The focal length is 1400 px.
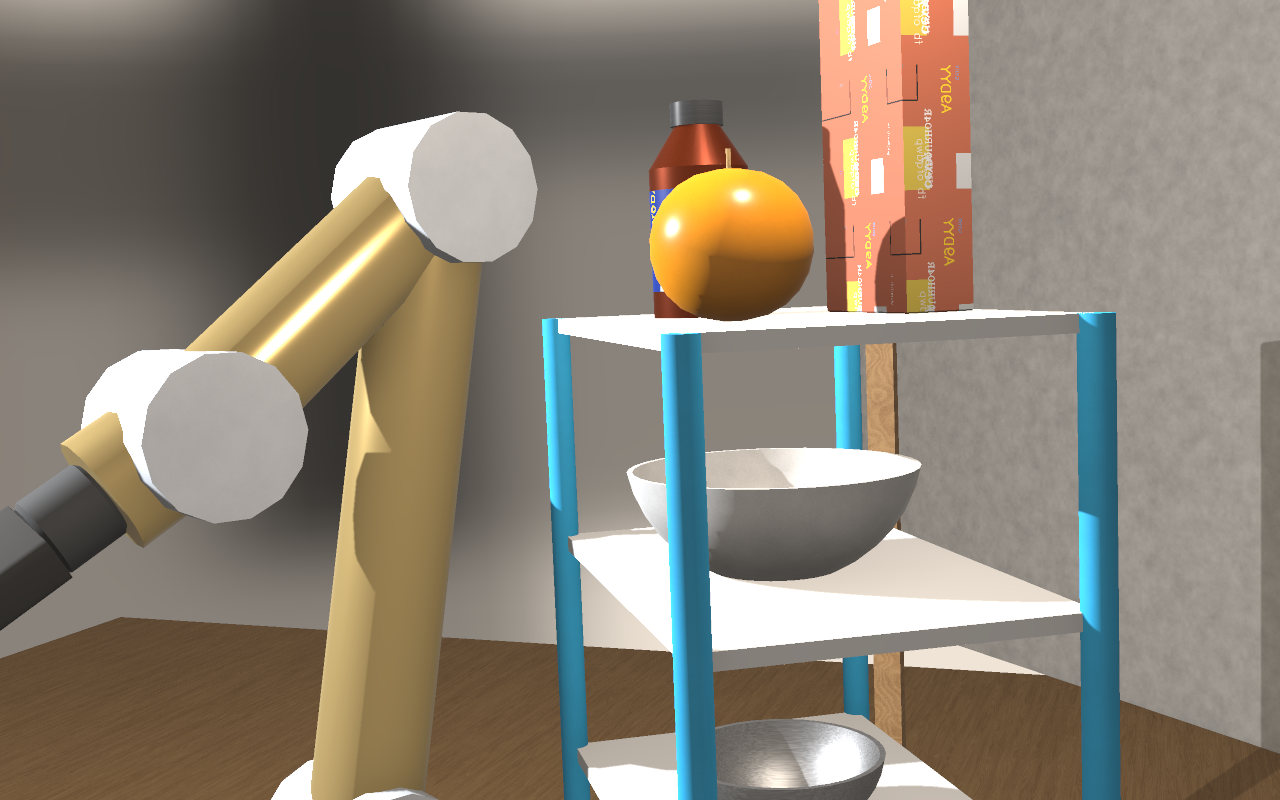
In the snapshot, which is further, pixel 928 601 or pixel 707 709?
pixel 928 601

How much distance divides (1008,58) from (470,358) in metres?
4.343

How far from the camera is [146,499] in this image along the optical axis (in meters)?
0.869

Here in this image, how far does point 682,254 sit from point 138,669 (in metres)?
5.452

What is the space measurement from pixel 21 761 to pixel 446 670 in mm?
1534

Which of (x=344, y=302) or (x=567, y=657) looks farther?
(x=344, y=302)

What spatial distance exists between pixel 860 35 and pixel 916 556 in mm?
282

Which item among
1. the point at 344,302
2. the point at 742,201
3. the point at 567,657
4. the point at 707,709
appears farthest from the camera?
the point at 344,302

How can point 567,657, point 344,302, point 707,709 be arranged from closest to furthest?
point 707,709 → point 567,657 → point 344,302

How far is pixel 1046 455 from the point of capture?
4.948m

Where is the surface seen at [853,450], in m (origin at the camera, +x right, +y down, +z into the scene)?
(0.123, 0.029, 0.807)

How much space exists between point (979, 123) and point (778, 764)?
4.657m

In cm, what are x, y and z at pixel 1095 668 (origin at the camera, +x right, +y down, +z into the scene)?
(20.5, 12.1, 63.0)

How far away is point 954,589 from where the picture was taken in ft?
2.261

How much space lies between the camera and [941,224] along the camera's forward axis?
27.75 inches

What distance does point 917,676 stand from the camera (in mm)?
5080

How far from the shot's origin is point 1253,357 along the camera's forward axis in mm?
4134

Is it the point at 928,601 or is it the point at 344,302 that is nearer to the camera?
the point at 928,601

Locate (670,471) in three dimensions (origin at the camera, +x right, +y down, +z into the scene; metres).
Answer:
(0.013, 0.030, 0.579)

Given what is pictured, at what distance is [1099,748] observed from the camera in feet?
2.077

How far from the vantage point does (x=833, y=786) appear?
0.697m

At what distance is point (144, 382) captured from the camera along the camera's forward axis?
87.5 centimetres

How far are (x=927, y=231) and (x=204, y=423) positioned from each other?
1.500 ft
